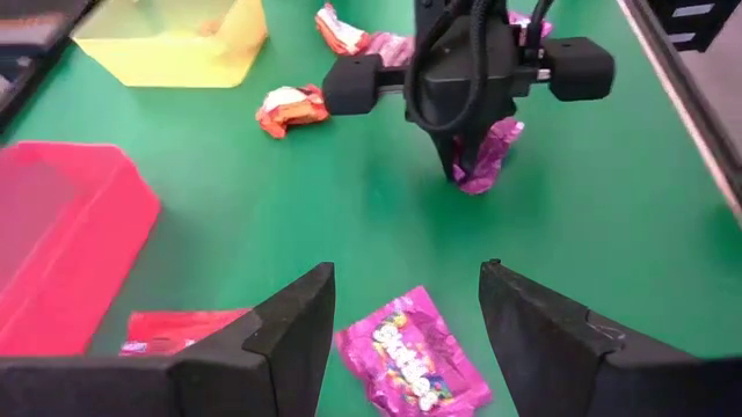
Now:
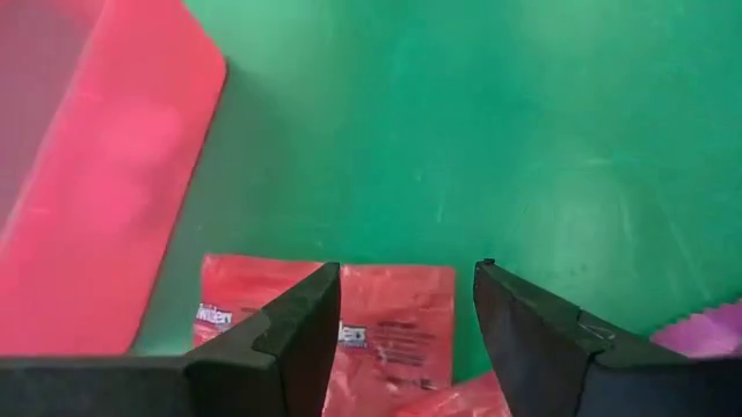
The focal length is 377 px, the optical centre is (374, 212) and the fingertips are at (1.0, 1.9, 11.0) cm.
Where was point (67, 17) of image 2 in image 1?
[62, 176]
